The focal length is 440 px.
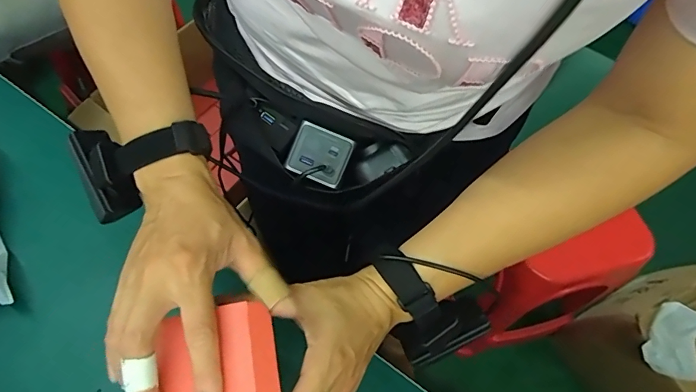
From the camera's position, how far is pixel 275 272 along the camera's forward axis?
299 mm

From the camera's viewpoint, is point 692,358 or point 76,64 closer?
point 692,358

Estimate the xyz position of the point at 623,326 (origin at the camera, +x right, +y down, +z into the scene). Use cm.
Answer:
(58.6, 28.3, 103.1)

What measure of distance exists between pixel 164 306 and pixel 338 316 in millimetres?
118

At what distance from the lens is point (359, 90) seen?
0.345 m

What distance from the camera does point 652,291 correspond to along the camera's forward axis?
1.162 metres

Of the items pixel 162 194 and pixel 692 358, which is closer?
pixel 162 194

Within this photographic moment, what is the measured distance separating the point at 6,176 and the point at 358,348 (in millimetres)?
479

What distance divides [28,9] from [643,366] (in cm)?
136.2

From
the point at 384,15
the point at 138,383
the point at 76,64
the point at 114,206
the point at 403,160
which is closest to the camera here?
the point at 384,15

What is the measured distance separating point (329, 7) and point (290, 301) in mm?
181

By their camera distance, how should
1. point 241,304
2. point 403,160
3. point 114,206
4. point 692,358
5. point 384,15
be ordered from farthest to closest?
1. point 692,358
2. point 403,160
3. point 114,206
4. point 241,304
5. point 384,15

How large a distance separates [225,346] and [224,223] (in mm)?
79

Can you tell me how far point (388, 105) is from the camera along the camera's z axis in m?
0.350

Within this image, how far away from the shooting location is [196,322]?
25.6 cm

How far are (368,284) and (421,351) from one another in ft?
0.237

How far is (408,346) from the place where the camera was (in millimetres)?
361

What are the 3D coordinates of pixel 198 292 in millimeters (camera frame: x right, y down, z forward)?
(-92, 59, 262)

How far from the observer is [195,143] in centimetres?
31.5

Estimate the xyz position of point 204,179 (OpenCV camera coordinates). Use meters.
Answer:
(-0.105, -0.012, 0.313)

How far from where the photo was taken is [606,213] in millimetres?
326

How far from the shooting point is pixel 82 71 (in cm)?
139.0

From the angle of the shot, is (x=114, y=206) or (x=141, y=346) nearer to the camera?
(x=141, y=346)
